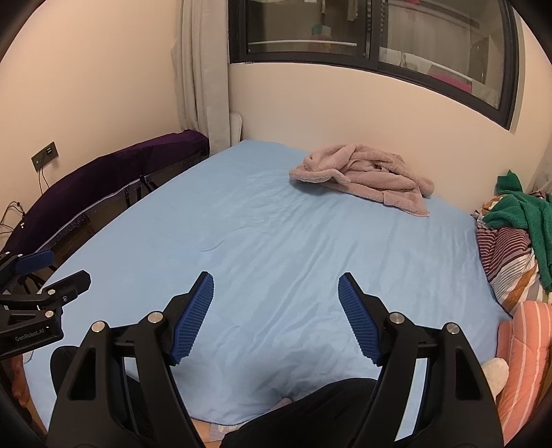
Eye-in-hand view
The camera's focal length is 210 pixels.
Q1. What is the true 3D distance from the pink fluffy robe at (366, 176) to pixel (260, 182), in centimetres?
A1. 42.4 centimeters

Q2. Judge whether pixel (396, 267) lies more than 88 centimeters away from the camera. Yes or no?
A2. no

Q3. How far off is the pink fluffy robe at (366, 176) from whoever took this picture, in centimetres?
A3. 76.9 centimeters

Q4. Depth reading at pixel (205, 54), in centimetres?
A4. 82.3 centimeters

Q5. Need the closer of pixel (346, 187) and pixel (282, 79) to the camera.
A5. pixel (346, 187)

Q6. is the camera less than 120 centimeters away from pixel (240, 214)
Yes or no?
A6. yes

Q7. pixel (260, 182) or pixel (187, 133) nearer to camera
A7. pixel (260, 182)

